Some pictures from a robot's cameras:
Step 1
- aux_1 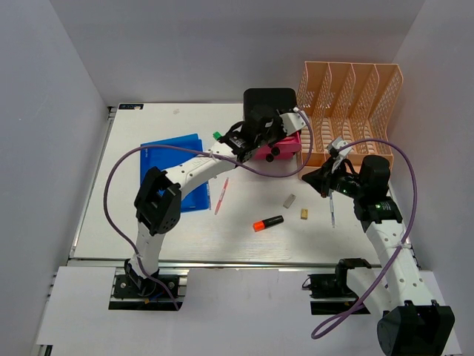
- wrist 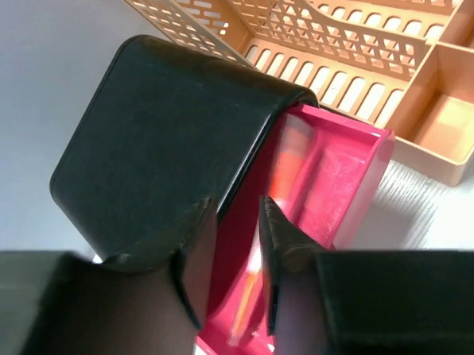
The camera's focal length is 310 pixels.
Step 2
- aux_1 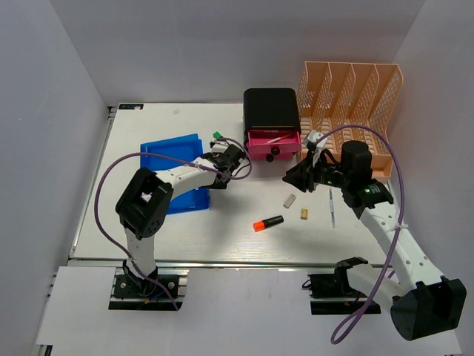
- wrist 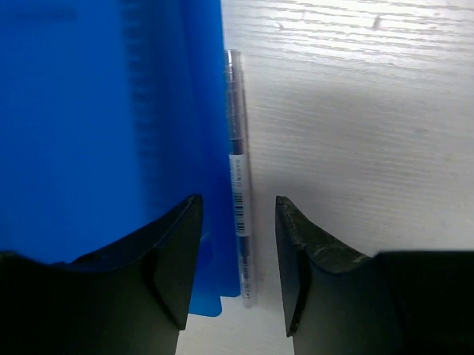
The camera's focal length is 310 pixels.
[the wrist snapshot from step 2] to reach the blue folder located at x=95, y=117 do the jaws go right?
No.
